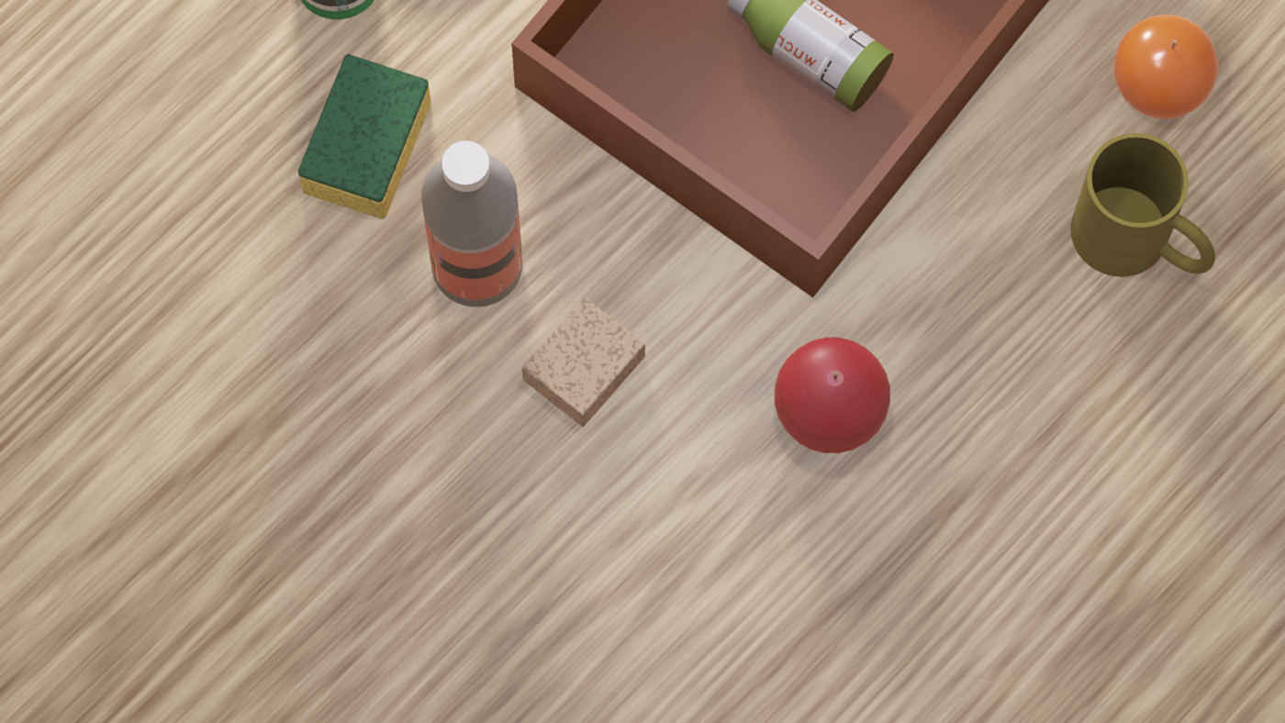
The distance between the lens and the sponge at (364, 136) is 8.0 ft.
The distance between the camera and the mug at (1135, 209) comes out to 8.1 ft.
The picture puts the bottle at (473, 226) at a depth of 7.6 ft.
